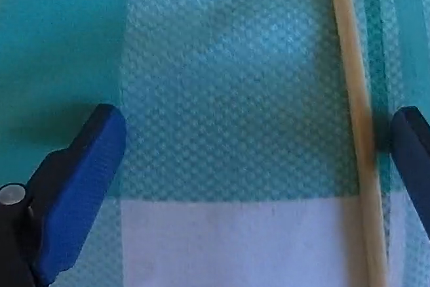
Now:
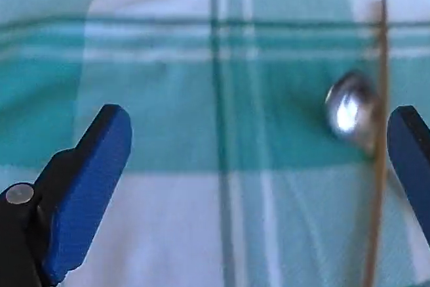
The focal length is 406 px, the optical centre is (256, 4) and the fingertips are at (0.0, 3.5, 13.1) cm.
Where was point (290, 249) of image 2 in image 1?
out of view
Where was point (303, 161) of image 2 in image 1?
out of view
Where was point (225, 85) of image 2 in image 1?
[386, 24]
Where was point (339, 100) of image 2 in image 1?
out of view
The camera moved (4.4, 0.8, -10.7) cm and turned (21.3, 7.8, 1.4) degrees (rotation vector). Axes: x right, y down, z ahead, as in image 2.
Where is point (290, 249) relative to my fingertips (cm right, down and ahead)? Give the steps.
Match in image 1: out of view, so can't triangulate
Estimated depth ≈ 17.3 cm
Right of the camera ≈ 1.7 cm
Down from the camera ≈ 12.1 cm
From the fingertips = (right, down, depth) − fingertips = (1.7, 12.1, 17.3) − (0.0, 3.5, 13.1) = (1.7, 8.6, 4.2) cm
Is that point where the fingertips would close? no
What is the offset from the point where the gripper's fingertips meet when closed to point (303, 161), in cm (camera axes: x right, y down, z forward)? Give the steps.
Match in image 1: out of view, so can't triangulate
Estimated depth ≈ 20.5 cm
Right of the camera ≈ 2.5 cm
Down from the camera ≈ 8.4 cm
From the fingertips = (right, down, depth) − fingertips = (2.5, 8.4, 20.5) − (0.0, 3.5, 13.1) = (2.5, 4.9, 7.4) cm
Is that point where the fingertips would close? no
